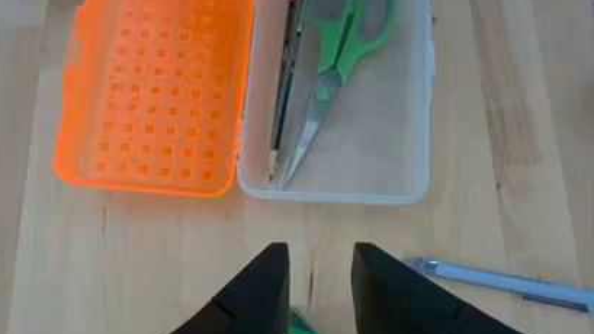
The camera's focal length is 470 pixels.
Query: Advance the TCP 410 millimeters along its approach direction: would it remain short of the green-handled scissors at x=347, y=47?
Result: no
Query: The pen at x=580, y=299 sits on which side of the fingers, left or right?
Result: right
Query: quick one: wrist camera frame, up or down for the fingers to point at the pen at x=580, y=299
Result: down
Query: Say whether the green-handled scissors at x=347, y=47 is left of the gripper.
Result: no
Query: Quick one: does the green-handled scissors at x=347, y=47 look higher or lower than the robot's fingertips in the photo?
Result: higher
